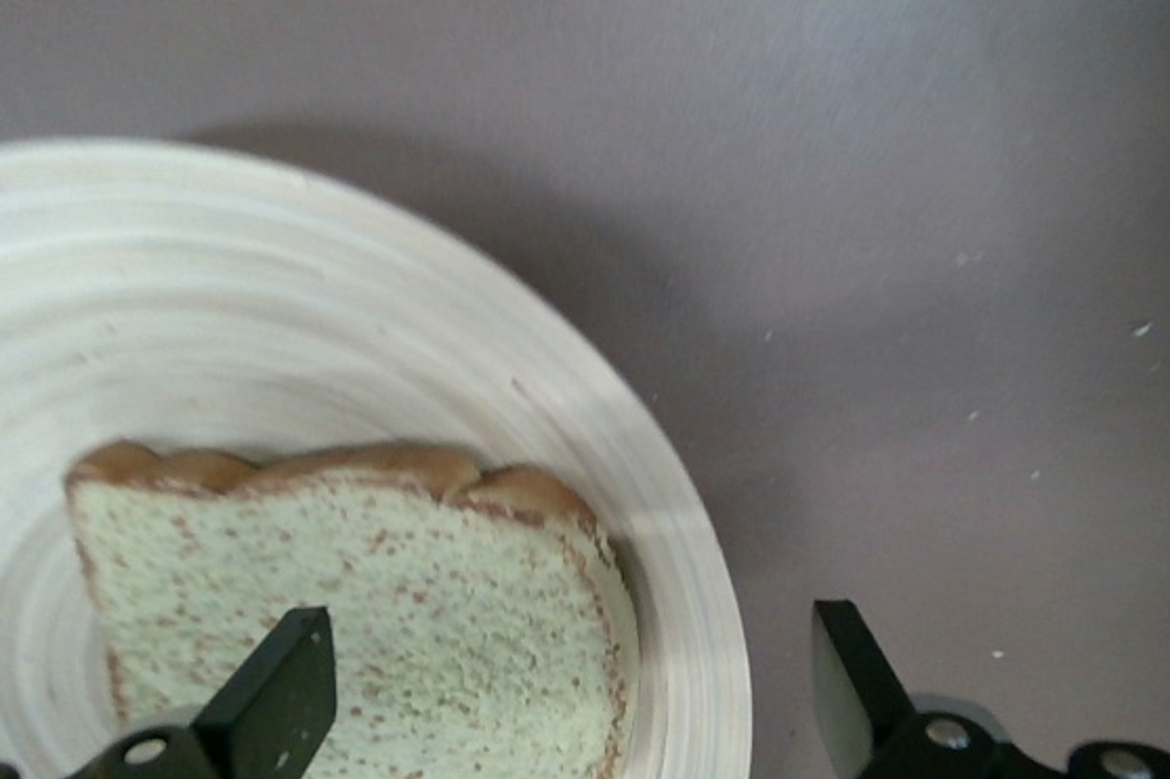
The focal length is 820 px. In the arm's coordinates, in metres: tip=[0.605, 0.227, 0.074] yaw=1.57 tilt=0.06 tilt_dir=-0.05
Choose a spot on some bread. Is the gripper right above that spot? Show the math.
Bread: pixel (370, 614)
Where the gripper would land: (582, 535)
Error right in the picture ≈ -0.056 m
Error up in the picture ≈ -0.023 m
Picture right, in the arm's axes = (cos(yaw), sin(yaw)) = (cos(1.57), sin(1.57)) = (0.001, 1.000)
Picture up, in the arm's axes = (-sin(yaw), cos(yaw)) = (-1.000, 0.001)
Move = error right × picture right + error up × picture up = -0.056 × (0.001, 1.000) + (-0.023) × (-1.000, 0.001) = (0.023, -0.056) m
New position = tip + move = (0.605, 0.227) + (0.023, -0.056) = (0.628, 0.171) m
Length of the move = √(0.023² + (-0.056)²) = 0.061 m
Lined up (within 0.02 m)? 0.061 ≥ 0.02, so no
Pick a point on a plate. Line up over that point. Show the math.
Plate: pixel (267, 297)
Where the gripper would land: (582, 535)
Error right in the picture ≈ -0.077 m
Error up in the picture ≈ 0.060 m
Picture right, in the arm's axes = (cos(yaw), sin(yaw)) = (cos(1.57), sin(1.57)) = (0.001, 1.000)
Picture up, in the arm's axes = (-sin(yaw), cos(yaw)) = (-1.000, 0.001)
Move = error right × picture right + error up × picture up = -0.077 × (0.001, 1.000) + 0.060 × (-1.000, 0.001) = (-0.060, -0.077) m
New position = tip + move = (0.605, 0.227) + (-0.060, -0.077) = (0.545, 0.150) m
Length of the move = √((-0.060)² + (-0.077)²) = 0.098 m
Lined up to begin with (within 0.02 m)? 0.098 ≥ 0.02, so no
